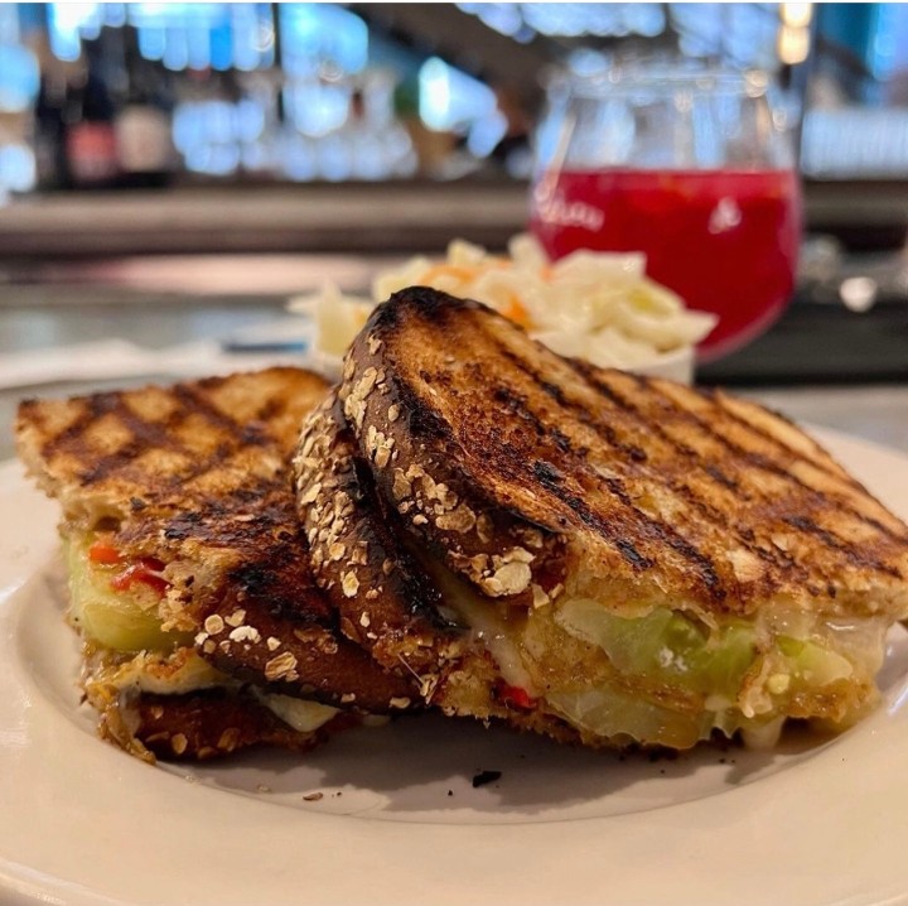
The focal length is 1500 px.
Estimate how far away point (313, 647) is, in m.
0.329
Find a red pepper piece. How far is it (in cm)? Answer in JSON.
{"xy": [143, 576], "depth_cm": 33.6}
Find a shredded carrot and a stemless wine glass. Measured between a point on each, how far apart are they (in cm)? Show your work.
Shredded carrot: at (448, 273), depth ≈ 48.9 cm
Stemless wine glass: at (677, 188), depth ≈ 51.3 cm
Gap in the image plane ≈ 8.4 cm
Depth gap = 51.3 − 48.9 = 2.4 cm
Straight-line distance = √(gap in the image plane² + depth gap²) = √(8.4² + 2.4²) = 8.7 cm
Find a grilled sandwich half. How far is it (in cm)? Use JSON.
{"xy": [198, 565], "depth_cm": 33.3}
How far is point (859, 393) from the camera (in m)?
0.559
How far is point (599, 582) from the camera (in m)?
0.321
